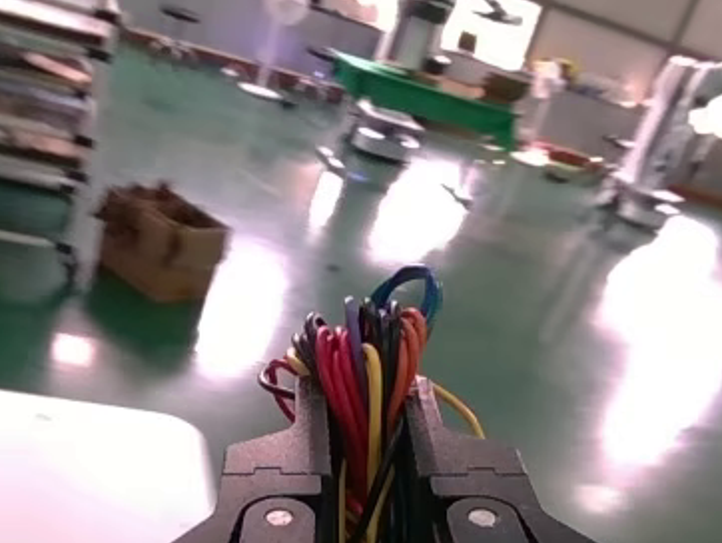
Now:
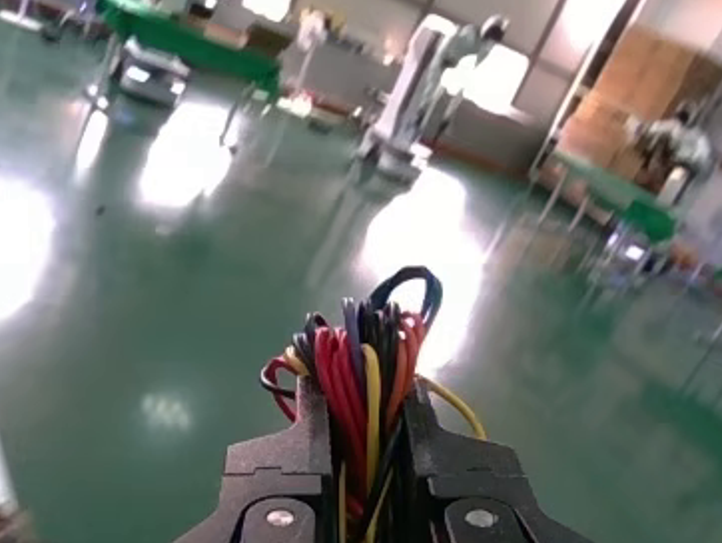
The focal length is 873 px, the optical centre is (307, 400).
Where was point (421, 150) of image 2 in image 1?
[669, 196]
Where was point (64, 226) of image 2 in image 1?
[297, 285]
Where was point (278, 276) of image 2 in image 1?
[514, 333]
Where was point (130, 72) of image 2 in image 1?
[363, 132]
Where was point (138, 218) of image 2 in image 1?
[369, 275]
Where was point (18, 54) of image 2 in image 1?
[258, 122]
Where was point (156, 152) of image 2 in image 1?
[386, 209]
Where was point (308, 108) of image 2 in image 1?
[544, 159]
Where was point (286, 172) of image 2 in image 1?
[521, 224]
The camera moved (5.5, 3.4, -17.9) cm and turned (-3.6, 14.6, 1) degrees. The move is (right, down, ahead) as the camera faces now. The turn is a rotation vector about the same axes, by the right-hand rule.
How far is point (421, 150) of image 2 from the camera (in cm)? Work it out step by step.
In image 1: (669, 196)
Lens distortion: small
Corrected for the turn = (669, 196) rotated by (3.6, -14.6, -1) degrees = (428, 149)
Disparity in x = 428 − 421 = 7 px, too small to triangulate
Depth by eye ≈ 761.7 cm
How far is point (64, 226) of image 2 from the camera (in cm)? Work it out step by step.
In image 1: (297, 285)
Lens distortion: small
Corrected for the turn = (297, 285) rotated by (3.6, -14.6, -1) degrees = (65, 225)
Disparity in x = 65 − 64 = 1 px, too small to triangulate
Depth by eye ≈ 368.5 cm
